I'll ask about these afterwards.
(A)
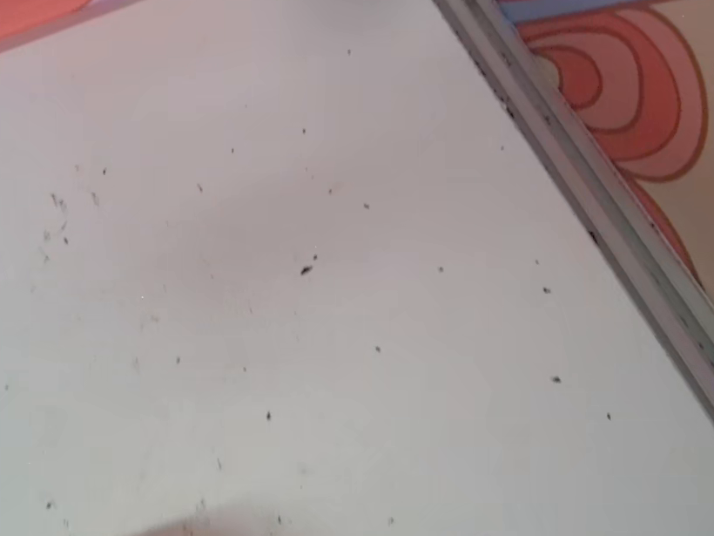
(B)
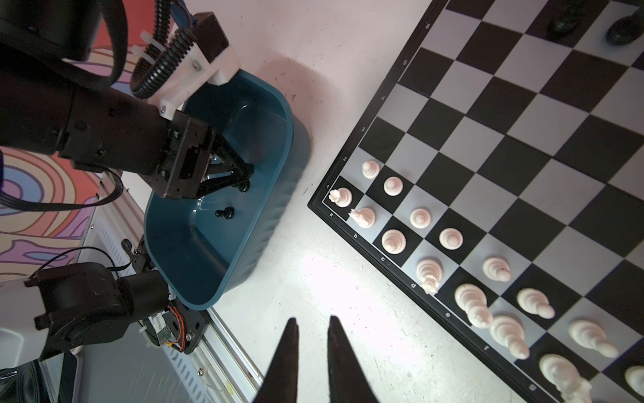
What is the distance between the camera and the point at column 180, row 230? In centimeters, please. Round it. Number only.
34
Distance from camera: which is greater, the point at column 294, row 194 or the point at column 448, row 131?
point at column 294, row 194
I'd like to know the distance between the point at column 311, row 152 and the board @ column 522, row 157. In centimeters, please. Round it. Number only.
19
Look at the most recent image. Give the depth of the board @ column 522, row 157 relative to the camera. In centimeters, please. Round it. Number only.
17
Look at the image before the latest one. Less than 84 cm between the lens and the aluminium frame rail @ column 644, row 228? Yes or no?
yes
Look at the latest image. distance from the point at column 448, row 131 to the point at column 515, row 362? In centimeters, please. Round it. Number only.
17
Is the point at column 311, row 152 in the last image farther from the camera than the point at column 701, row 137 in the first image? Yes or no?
no
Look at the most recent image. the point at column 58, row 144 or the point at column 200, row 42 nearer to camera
point at column 58, row 144
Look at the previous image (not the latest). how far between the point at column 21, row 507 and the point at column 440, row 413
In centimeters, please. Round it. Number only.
23
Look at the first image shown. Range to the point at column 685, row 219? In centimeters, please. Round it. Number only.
41
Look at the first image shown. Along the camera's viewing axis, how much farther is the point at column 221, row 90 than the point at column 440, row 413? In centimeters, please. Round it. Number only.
7
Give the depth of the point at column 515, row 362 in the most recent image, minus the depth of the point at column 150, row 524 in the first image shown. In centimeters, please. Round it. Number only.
-13
